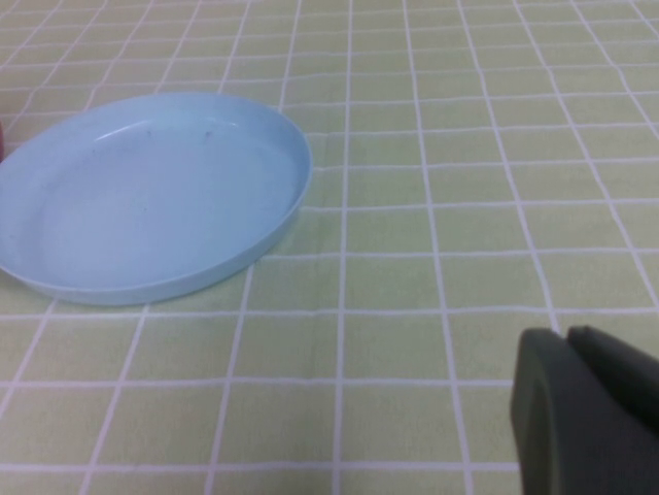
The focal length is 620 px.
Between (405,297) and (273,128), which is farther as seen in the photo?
(273,128)

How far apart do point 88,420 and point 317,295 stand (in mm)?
125

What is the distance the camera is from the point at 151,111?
0.475 meters

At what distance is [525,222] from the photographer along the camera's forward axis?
0.369m

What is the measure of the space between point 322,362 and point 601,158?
24.7 cm

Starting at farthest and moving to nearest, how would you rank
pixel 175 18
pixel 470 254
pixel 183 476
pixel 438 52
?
pixel 175 18
pixel 438 52
pixel 470 254
pixel 183 476

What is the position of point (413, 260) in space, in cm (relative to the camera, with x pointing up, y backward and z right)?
(0.0, -34.9, 4.8)

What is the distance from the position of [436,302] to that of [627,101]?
0.265 m

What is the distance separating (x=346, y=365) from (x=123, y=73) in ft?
1.281

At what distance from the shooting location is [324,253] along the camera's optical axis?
357mm

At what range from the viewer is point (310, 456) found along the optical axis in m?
0.259

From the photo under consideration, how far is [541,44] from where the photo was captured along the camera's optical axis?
0.557 m

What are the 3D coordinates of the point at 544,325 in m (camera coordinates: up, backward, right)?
(-0.031, -0.307, 0.106)

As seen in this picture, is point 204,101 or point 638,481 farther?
point 204,101

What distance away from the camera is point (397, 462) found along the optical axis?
255 mm

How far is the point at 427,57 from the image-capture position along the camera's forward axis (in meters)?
0.551

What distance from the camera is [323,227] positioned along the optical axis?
375 mm

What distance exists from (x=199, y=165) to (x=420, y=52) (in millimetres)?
246

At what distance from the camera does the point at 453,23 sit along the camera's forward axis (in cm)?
60.7

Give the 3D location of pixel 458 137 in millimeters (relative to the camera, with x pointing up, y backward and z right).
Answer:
(88, -446, 93)

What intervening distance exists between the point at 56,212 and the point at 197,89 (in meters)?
0.183

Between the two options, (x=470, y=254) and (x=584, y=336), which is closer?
(x=584, y=336)

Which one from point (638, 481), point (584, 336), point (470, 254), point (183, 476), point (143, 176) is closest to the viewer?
point (638, 481)
